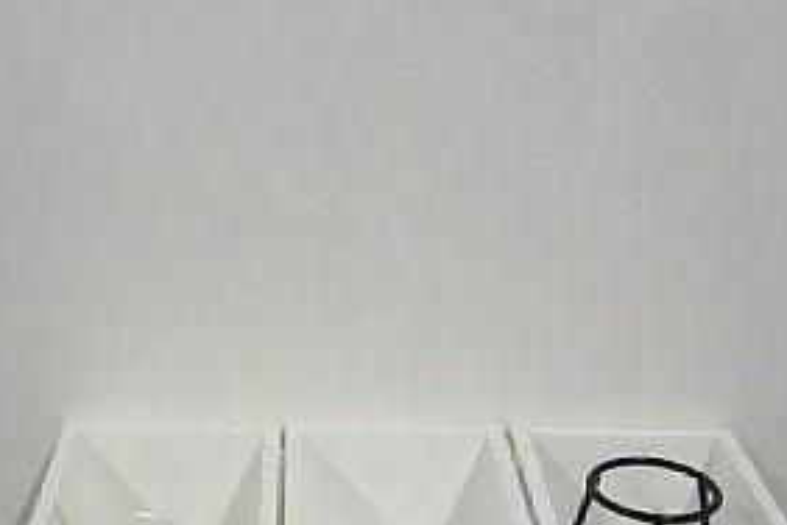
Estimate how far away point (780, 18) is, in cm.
86.8
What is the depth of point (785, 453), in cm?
99.4
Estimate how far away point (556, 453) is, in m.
0.968
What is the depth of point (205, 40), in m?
0.872
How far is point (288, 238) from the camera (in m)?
0.924
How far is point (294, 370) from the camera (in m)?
0.966
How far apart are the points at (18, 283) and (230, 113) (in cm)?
18.6
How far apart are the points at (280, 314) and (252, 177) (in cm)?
9.8
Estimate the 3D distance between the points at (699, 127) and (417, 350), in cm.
23.5
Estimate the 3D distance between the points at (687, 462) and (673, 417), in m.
0.033
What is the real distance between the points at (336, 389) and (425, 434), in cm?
7.1
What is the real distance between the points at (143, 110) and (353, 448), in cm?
27.3
